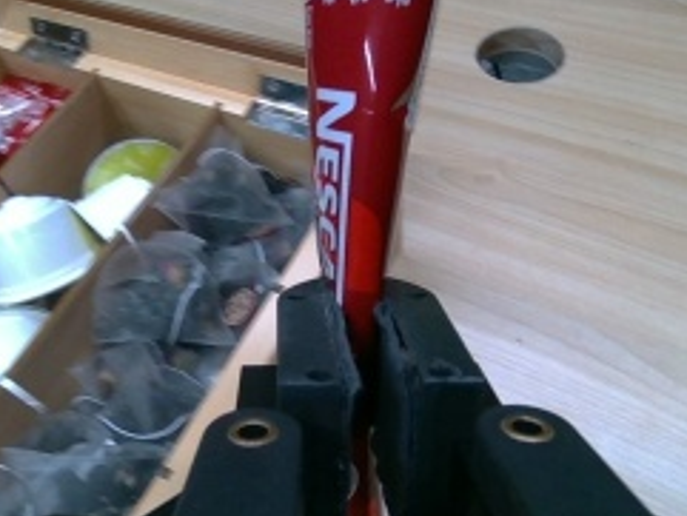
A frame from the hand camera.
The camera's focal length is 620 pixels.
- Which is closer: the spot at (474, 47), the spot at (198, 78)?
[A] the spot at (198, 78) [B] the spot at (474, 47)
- [A] the spot at (198, 78)
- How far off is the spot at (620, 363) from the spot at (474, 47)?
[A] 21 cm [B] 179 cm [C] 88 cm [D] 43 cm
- [A] 21 cm
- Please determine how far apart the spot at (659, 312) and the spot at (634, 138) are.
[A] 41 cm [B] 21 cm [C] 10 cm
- [C] 10 cm
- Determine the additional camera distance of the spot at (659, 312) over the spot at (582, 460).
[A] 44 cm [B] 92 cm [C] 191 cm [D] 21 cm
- [D] 21 cm
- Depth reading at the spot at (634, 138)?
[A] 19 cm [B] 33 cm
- [B] 33 cm
